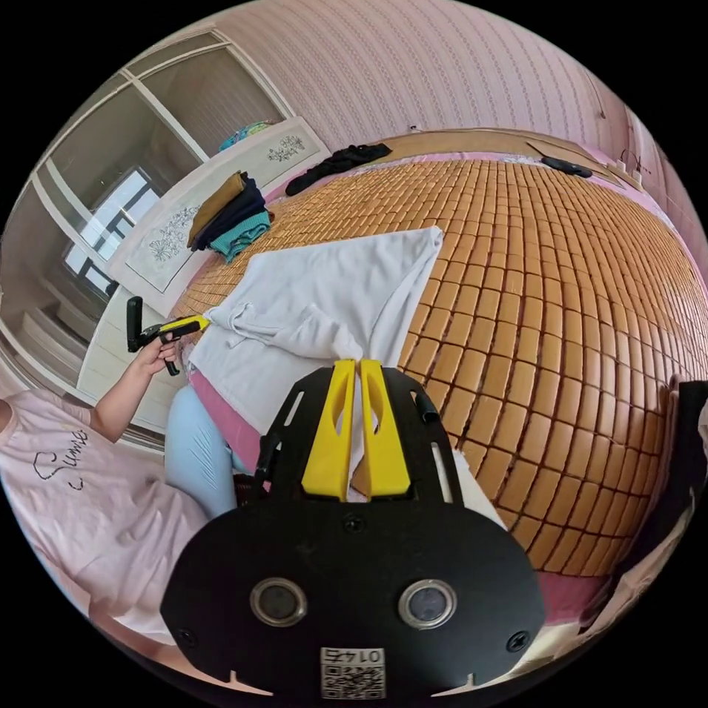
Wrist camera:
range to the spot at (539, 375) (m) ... 0.13
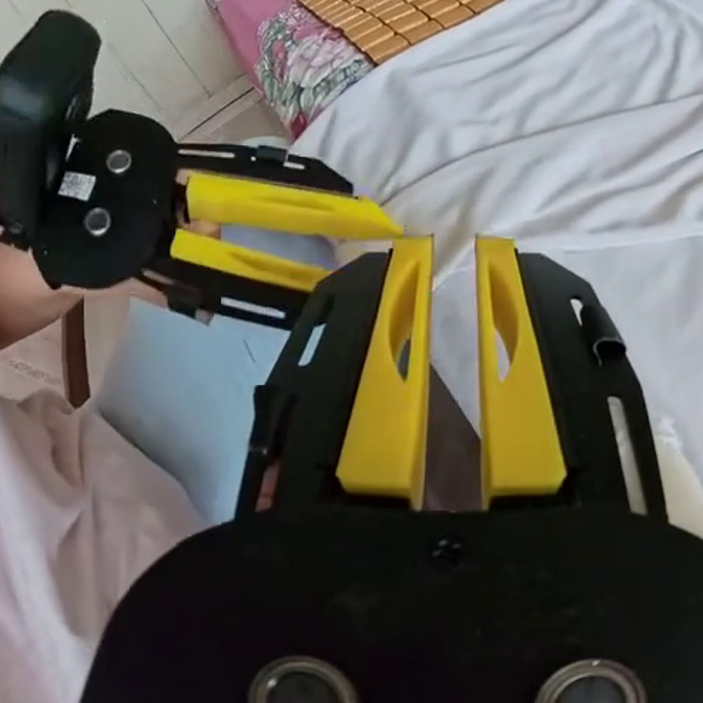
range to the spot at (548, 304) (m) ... 0.08
